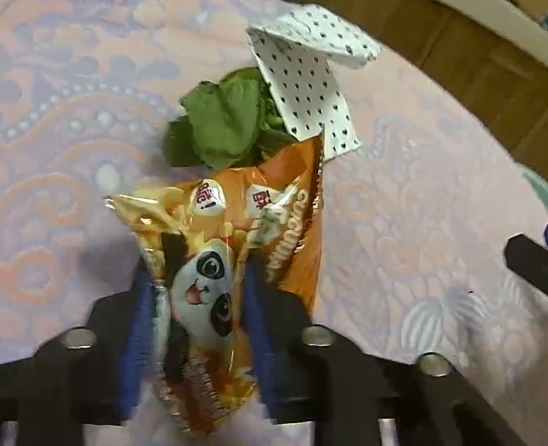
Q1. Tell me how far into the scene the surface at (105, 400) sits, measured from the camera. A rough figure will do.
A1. About 6 cm.

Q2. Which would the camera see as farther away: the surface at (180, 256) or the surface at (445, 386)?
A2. The surface at (180, 256).

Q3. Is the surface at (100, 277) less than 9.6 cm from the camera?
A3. Nope.

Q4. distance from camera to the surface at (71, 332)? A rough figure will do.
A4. About 8 cm.

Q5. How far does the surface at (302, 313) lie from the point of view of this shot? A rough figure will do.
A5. About 10 cm.

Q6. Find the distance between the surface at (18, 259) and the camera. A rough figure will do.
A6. About 11 cm.

